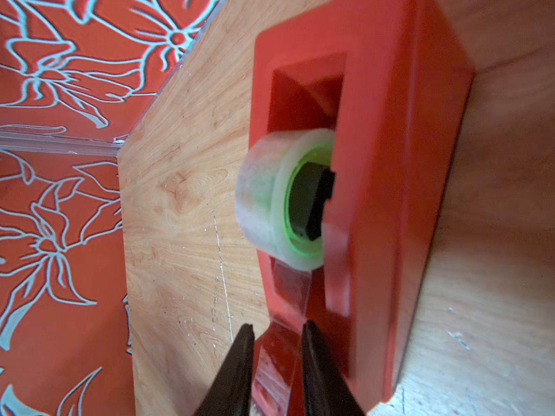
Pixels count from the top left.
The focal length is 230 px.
For the surface at [335, 337] and the surface at [42, 135], whose distance to the camera is larger?
(A) the surface at [335, 337]
(B) the surface at [42, 135]

B

For the surface at [3, 379] and the surface at [432, 367], whose distance to the camera is larger?
(A) the surface at [432, 367]
(B) the surface at [3, 379]

B

For the surface at [212, 244] and the surface at [120, 99], whose distance to the camera is larger?
(A) the surface at [120, 99]
(B) the surface at [212, 244]

A

Compute the depth of the surface at [256, 358] in camera coordinates.
(A) 103 millimetres
(B) 49 millimetres

A

How far is the surface at [212, 244] away from the surface at [120, 99]?
(A) 514 millimetres
(B) 347 millimetres

B

Now find how far the surface at [335, 337] is from the surface at [256, 358].
(A) 25 millimetres
(B) 40 millimetres

B

